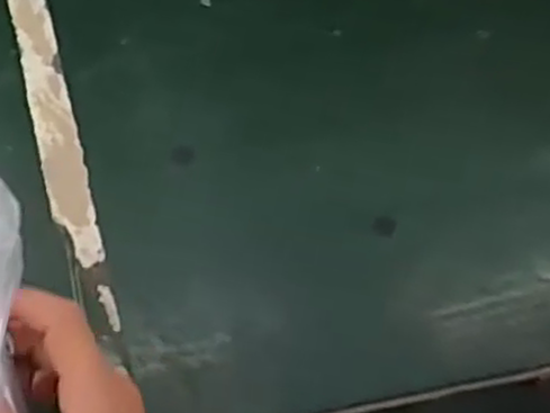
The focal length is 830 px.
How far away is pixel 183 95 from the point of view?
0.56 metres

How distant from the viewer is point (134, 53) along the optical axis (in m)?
0.56

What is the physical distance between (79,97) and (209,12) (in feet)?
0.37

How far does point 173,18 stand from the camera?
22.55 inches

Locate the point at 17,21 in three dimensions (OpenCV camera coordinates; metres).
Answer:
(-0.176, -0.128, 0.545)

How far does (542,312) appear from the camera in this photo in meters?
0.54

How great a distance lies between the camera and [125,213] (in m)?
0.51

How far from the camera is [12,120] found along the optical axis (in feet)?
1.72

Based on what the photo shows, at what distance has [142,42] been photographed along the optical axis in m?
0.56

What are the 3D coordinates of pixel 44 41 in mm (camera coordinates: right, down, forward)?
(-156, -114, 544)

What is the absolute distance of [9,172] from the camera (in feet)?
1.68

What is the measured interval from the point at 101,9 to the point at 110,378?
30.6 centimetres

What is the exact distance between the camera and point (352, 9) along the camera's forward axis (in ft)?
1.98

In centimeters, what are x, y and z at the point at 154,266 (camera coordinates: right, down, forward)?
(-7.4, 3.6, 50.3)
